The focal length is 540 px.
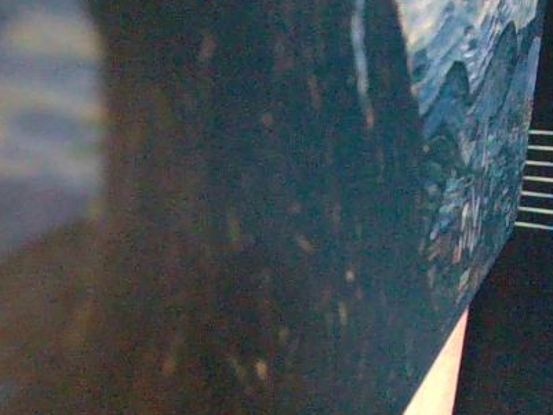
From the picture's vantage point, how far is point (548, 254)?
2.031 ft

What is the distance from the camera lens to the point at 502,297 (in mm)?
636

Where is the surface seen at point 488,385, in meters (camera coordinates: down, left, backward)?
(0.209, -0.249, -0.632)

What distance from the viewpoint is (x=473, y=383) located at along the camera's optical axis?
0.640 meters

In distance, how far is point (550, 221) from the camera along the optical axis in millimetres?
622

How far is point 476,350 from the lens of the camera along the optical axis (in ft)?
2.108

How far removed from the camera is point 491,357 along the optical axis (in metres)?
0.634

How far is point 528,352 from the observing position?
61.7 centimetres

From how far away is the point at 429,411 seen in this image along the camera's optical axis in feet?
1.550

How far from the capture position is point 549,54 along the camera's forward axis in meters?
0.644
